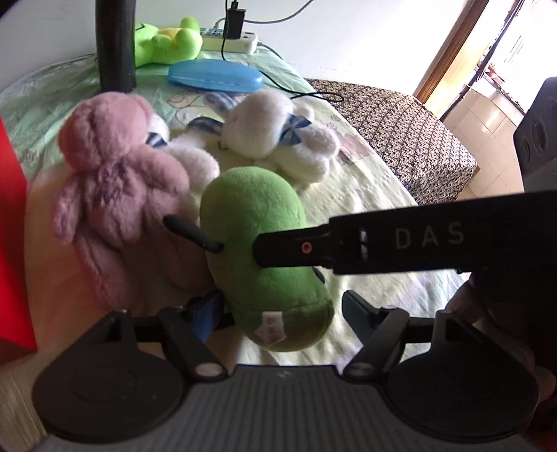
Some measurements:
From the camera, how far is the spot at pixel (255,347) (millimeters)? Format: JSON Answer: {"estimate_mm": 175}
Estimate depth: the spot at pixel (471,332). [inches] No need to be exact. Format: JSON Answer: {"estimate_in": 3}
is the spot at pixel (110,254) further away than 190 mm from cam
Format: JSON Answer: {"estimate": false}
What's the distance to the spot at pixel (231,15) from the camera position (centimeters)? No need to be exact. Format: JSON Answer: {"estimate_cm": 37}
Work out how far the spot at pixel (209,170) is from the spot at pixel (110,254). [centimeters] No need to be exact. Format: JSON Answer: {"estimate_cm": 10}
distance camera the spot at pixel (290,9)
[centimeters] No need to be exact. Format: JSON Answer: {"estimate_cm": 51}
